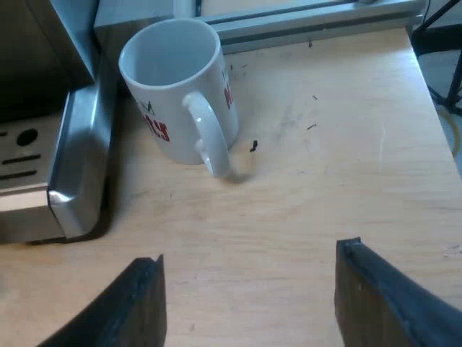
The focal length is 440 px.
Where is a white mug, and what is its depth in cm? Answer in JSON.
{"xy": [180, 87], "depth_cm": 32.0}
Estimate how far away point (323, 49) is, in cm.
45.5
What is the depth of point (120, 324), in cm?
8.4
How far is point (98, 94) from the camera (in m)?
0.395
